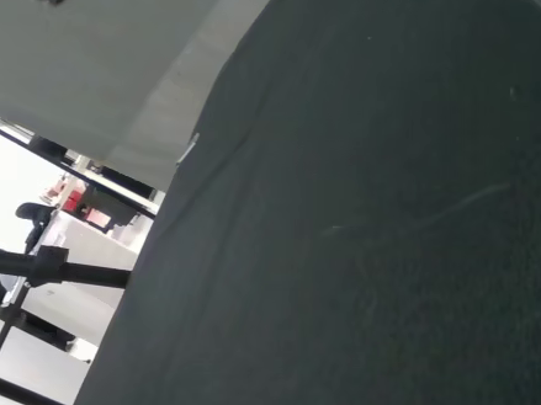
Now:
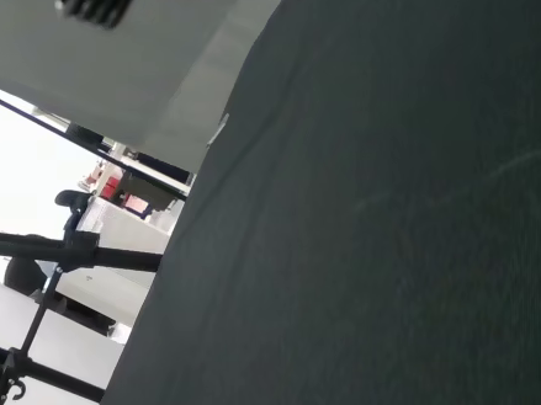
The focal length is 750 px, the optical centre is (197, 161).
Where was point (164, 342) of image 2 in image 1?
[135, 358]
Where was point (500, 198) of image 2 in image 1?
[466, 228]
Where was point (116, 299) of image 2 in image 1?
[77, 315]
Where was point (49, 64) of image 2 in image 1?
[16, 76]
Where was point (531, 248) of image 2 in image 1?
[494, 274]
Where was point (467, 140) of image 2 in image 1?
[435, 172]
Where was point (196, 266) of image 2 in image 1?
[167, 283]
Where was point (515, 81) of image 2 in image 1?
[479, 119]
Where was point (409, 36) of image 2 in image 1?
[379, 69]
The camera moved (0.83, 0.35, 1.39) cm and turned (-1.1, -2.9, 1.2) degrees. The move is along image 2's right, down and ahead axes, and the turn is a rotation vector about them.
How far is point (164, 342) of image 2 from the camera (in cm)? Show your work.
In image 1: (135, 358)
Lens distortion: small
With the camera's turn undone = (135, 358) rotated by (1.1, 2.9, -1.2) degrees = (177, 343)
Shift in x = 177 - 164 = 13 px
Pixels from centre = 177 - 197 = -20 px
Depth = (focal length * move right - pixels from centre * move ahead) / shift = (750 * 0.83 - (-20) * 1.39) / 13 = (622.5 - (-27.8)) / 13 = 650.3 / 13 = 50.0 cm
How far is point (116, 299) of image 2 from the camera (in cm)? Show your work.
In image 1: (77, 315)
Lens distortion: small
With the camera's turn undone = (77, 315) rotated by (1.1, 2.9, -1.2) degrees = (119, 301)
Shift in x = 119 - 116 = 3 px, too small to triangulate
Depth by eye: about 315.9 cm
